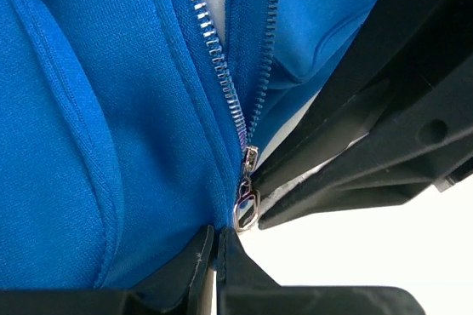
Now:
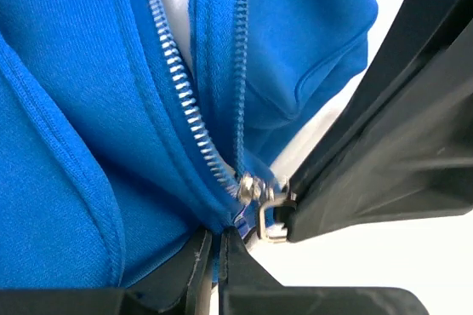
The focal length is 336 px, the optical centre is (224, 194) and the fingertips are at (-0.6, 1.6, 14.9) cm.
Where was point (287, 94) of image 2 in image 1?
[305, 53]
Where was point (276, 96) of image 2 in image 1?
[289, 54]
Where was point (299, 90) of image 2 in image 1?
[320, 49]
